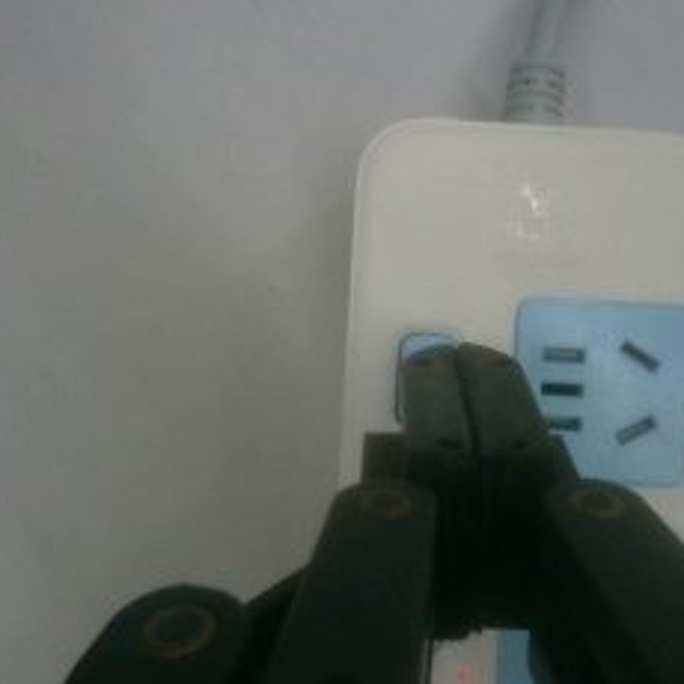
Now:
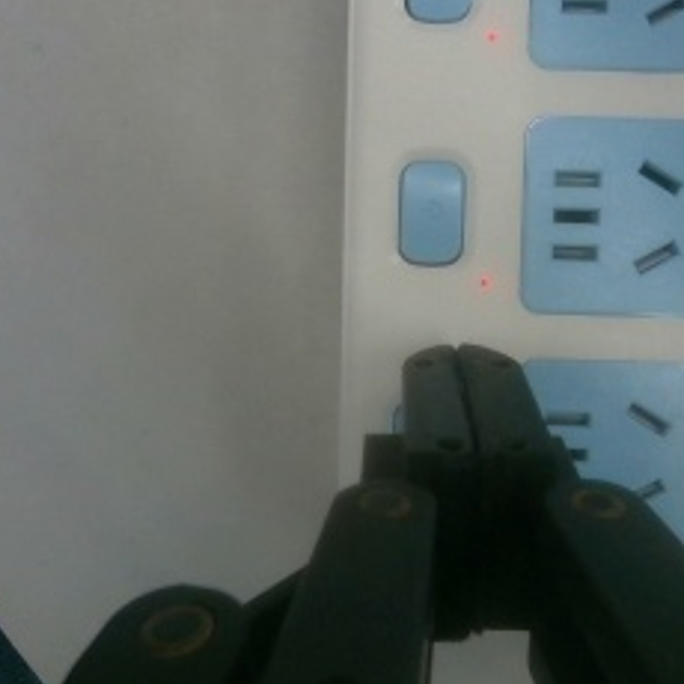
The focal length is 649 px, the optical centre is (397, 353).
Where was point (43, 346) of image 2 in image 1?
[28, 657]
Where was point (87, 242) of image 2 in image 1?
[80, 557]
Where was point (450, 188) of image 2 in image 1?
hidden
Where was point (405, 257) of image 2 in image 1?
hidden
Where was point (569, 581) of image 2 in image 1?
on the gripper
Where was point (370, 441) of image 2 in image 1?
on the gripper
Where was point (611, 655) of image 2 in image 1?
on the gripper
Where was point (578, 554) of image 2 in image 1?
on the gripper
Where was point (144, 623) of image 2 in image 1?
on the gripper
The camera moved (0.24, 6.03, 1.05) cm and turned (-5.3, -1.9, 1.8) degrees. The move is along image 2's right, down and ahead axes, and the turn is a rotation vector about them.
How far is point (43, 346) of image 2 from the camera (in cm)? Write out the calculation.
Same point in image 1: (28, 657)
Lens distortion: small
Corrected for the turn = (28, 657) rotated by (5.3, 1.9, -1.8) degrees = (77, 592)
Disparity in y = 592 - 346 = 246 px
Pixels from centre = 592 - 353 = 239 px
Depth = (focal length · move down - pixels from centre · move ahead) / disparity = (649 · 6.03 - 239 · 1.05) / 246 = (3913.47 - 250.95) / 246 = 3662.52 / 246 = 14.9 cm
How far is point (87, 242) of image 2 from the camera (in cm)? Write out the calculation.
Same point in image 1: (80, 557)
Lens distortion: small
Corrected for the turn = (80, 557) rotated by (5.3, 1.9, -1.8) degrees = (119, 499)
Disparity in y = 499 - 242 = 257 px
Pixels from centre = 499 - 353 = 146 px
Depth = (focal length · move down - pixels from centre · move ahead) / disparity = (649 · 6.03 - 146 · 1.05) / 257 = (3913.47 - 153.3) / 257 = 3760.17 / 257 = 14.6 cm
